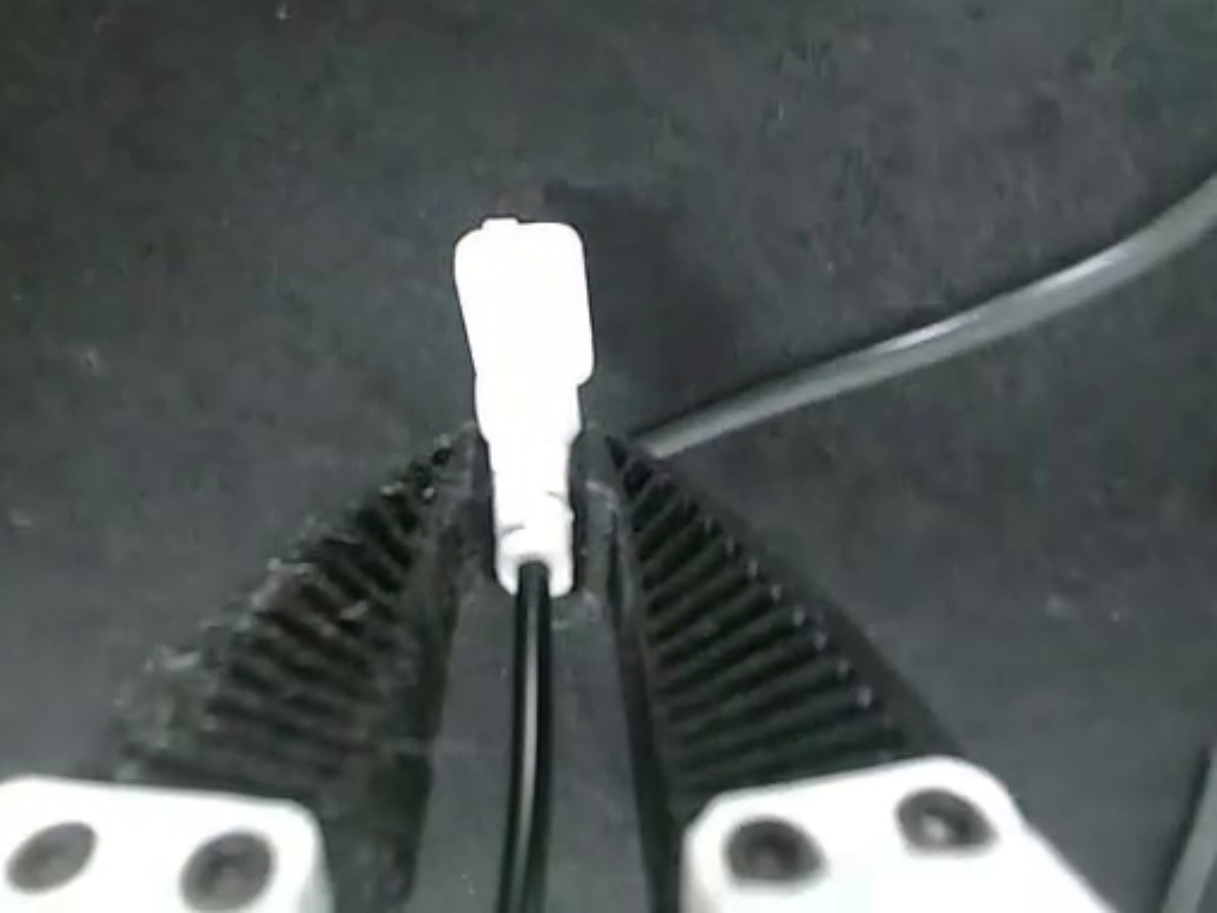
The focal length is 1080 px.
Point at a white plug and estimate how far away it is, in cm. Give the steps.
Location: (523, 327)
Edges: (514, 218), (554, 580)
Size in pixels = sqrt((554 - 514)**2 + (580 - 218)**2) = 364 px
Real size ~ 4.2 cm
Distance = focal length * real size / size in pixels = 1080 * 4.2 / 364 = 12.5 cm
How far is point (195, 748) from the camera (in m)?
0.083
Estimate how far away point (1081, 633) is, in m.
0.171
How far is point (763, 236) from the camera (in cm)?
14.0
